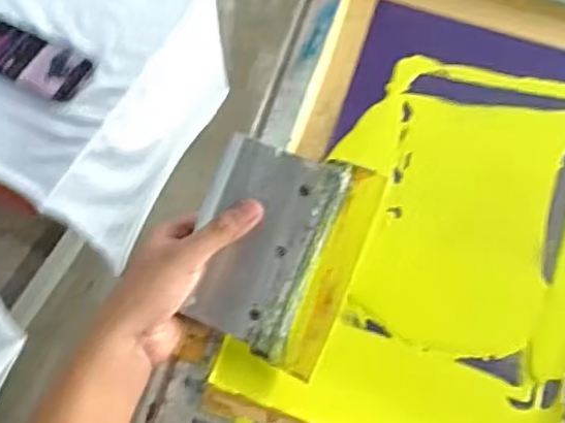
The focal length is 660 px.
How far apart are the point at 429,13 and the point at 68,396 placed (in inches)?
17.63

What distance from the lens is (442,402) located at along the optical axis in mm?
499

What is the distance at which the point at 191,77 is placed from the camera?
101.3 cm

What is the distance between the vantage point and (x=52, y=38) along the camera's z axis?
0.896 m

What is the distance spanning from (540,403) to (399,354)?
0.112 meters

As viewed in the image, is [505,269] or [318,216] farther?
[505,269]

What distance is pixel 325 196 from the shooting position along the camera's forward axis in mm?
478

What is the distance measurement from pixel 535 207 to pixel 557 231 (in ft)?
0.086

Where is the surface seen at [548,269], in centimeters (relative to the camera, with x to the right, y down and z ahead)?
(21.7, 4.8, 52.8)

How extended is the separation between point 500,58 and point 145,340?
0.413 m

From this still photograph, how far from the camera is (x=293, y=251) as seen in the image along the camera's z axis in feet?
1.565

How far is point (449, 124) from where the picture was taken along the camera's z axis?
0.571m

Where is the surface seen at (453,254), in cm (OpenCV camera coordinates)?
(14.1, 3.5, 53.9)

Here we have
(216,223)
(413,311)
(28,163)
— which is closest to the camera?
(216,223)

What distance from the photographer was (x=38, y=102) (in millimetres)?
858

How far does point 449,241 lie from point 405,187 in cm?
5.9

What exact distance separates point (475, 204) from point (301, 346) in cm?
19.6

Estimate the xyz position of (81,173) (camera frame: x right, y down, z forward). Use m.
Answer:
(-0.251, -0.047, 0.836)

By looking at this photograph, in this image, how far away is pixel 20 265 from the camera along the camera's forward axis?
1.726 metres

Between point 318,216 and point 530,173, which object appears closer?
point 318,216

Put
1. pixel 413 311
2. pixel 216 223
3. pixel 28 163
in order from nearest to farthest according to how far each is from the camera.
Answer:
pixel 216 223
pixel 413 311
pixel 28 163

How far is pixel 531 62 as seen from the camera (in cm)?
60.9

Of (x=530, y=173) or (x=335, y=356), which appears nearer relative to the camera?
(x=335, y=356)
